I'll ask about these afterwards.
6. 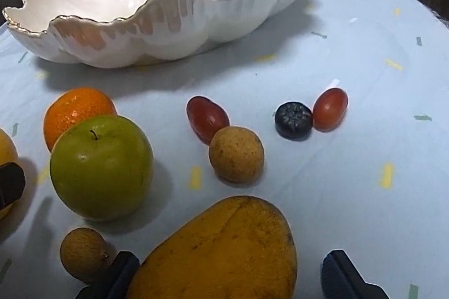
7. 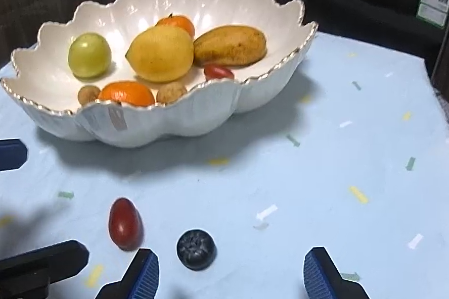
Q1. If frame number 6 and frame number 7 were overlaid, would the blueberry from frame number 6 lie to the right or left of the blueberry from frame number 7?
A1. right

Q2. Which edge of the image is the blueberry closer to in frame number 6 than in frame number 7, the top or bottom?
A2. top

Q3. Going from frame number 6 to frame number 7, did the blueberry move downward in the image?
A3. yes

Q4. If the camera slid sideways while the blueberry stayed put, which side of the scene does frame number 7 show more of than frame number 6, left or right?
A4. right

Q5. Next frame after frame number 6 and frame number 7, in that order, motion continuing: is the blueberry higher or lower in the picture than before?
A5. lower

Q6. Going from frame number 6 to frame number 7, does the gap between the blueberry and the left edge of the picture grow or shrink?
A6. shrink

